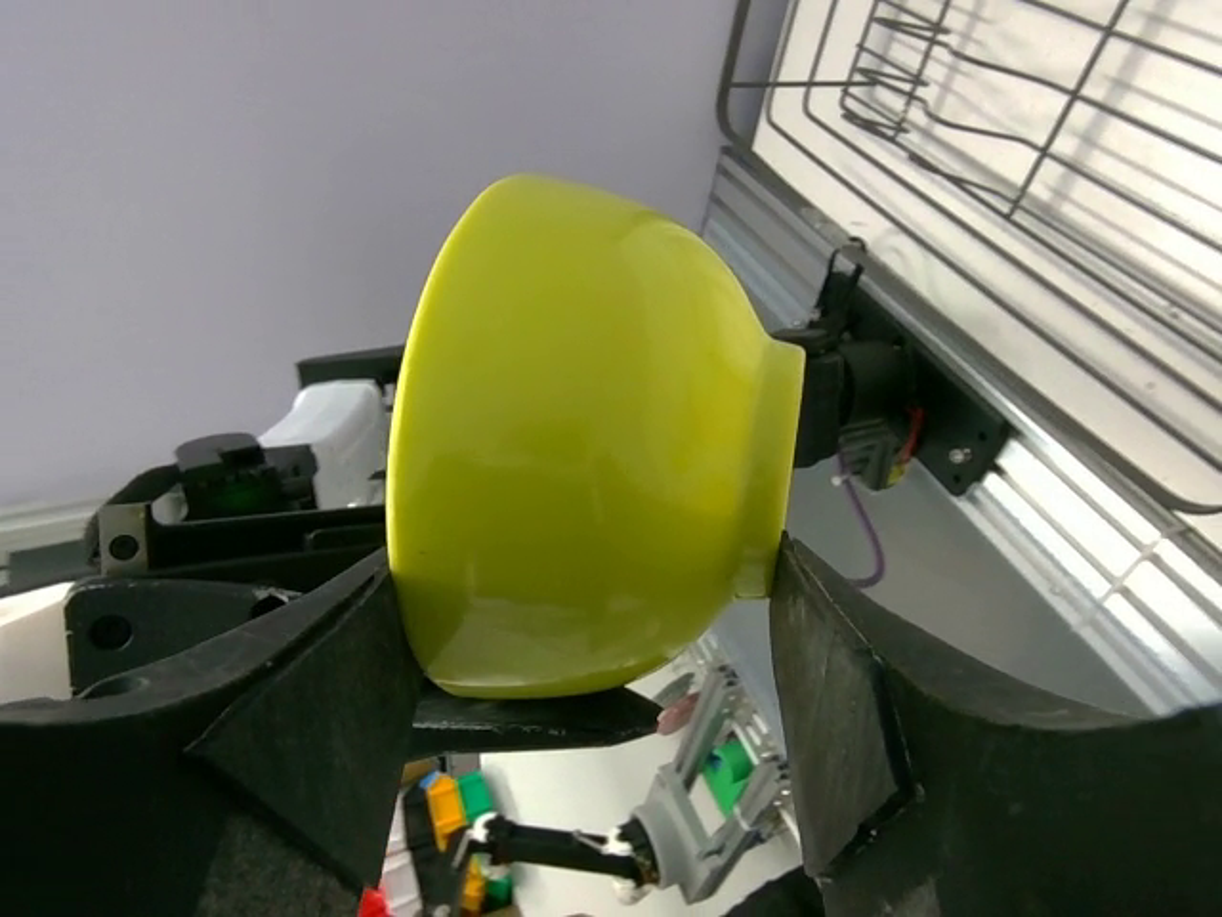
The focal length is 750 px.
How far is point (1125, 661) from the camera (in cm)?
44.0
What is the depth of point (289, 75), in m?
0.528
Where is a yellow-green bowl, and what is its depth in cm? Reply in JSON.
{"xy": [596, 419], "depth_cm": 11.7}
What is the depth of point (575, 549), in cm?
12.0
